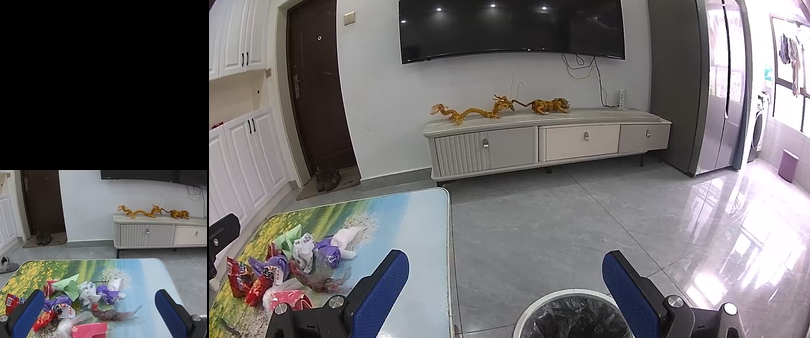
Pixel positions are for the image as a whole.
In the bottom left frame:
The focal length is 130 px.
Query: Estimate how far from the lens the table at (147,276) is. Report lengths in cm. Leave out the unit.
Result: 40.2
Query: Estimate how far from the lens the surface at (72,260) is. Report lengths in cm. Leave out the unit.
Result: 51.3
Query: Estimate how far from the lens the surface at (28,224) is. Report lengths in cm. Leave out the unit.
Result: 216.3
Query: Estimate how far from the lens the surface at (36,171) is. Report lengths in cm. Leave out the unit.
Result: 172.6
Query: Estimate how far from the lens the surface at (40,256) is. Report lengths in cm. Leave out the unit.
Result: 153.5
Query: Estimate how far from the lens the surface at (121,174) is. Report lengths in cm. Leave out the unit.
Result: 117.0
